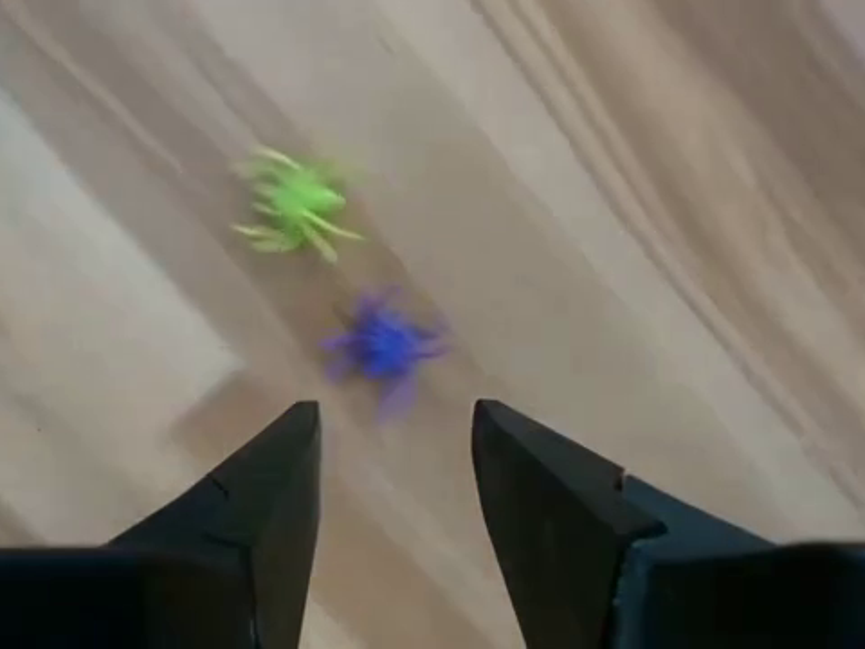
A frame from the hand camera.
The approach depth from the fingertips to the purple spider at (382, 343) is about 2.0 inches.
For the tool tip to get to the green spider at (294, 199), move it 1.0 inches to the left, 1.3 inches up and 2.3 inches forward.
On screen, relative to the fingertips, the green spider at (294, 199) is higher.
